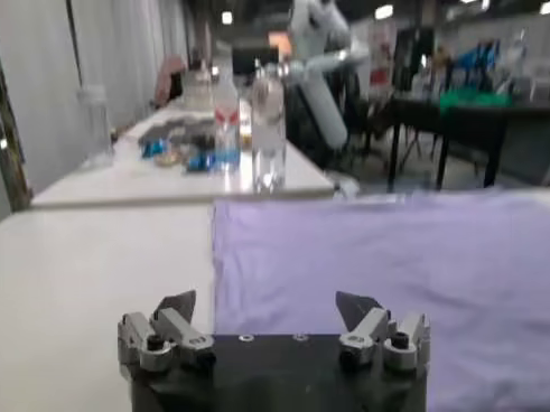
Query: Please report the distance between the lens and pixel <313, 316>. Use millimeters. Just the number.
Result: 301
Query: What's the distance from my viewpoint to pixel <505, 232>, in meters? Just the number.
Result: 0.409
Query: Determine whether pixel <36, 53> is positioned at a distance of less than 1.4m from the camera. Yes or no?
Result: no
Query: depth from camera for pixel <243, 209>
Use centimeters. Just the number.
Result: 47.9
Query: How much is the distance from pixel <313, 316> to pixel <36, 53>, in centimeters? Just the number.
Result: 246.5
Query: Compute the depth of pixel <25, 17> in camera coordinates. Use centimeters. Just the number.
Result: 196.2
